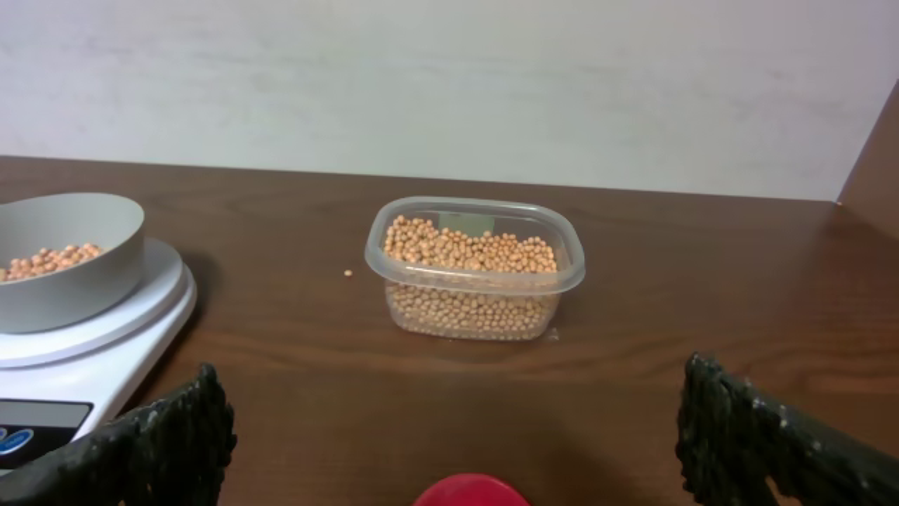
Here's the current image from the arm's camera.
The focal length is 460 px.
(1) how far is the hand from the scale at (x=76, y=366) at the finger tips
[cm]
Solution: 29.6
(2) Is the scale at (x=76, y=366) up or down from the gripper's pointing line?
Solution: down
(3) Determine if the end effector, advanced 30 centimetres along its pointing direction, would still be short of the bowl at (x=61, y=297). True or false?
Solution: False.
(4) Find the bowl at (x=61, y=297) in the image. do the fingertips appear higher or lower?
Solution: Lower.
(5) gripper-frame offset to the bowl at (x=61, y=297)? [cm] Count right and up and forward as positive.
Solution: -22.6, -6.3, 15.5
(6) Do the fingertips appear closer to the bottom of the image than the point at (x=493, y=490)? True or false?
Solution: False.
